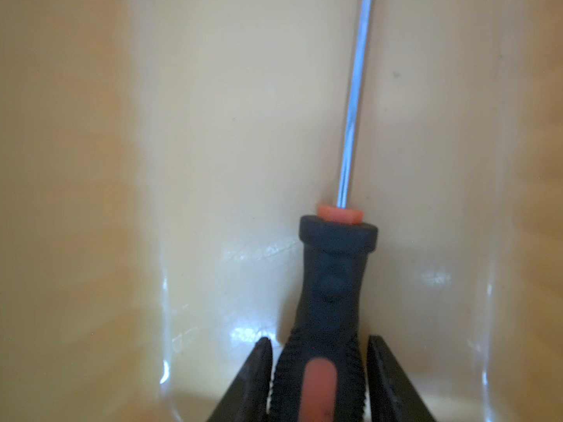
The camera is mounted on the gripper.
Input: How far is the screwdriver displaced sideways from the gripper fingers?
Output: Right by 0.1 centimeters
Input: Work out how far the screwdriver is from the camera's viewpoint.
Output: 8.0 centimeters
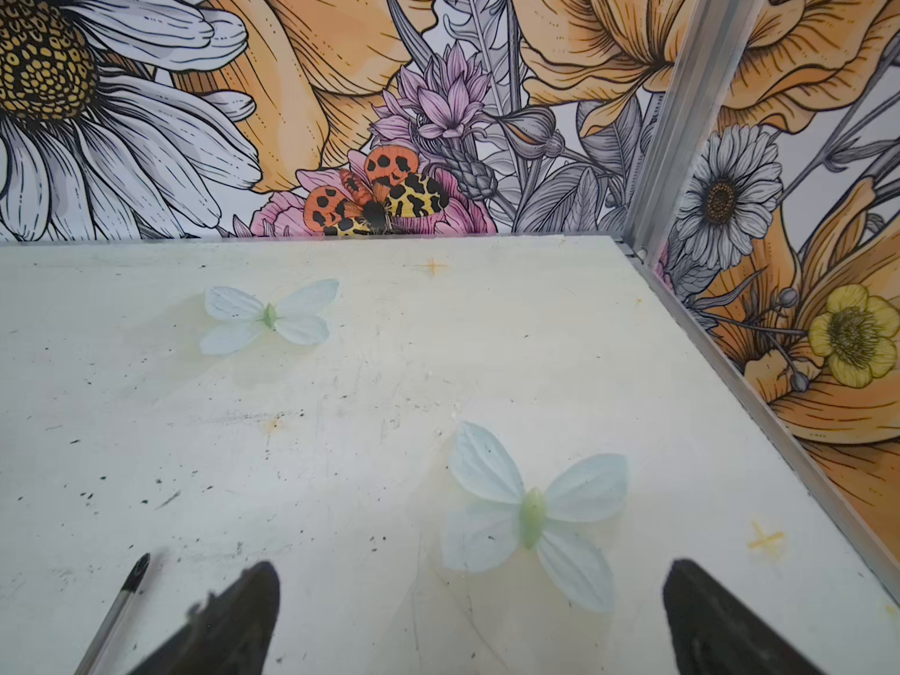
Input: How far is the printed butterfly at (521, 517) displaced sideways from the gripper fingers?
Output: Right by 2.7 centimeters
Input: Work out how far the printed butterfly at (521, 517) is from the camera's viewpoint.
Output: 20.6 centimeters
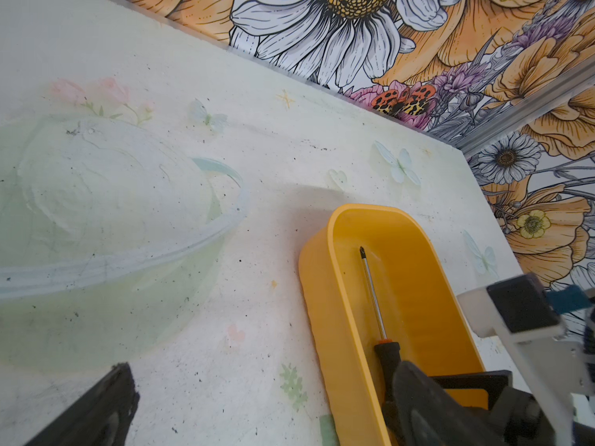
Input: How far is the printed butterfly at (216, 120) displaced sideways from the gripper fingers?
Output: Left by 5.4 centimeters
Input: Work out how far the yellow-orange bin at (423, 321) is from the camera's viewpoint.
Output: 30.7 centimeters
